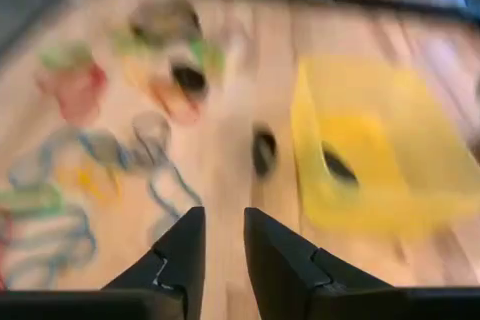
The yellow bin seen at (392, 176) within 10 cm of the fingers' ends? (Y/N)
N
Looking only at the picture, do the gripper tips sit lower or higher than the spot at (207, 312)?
higher
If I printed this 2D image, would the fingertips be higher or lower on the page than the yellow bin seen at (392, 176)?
lower
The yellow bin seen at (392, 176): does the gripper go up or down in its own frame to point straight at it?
down
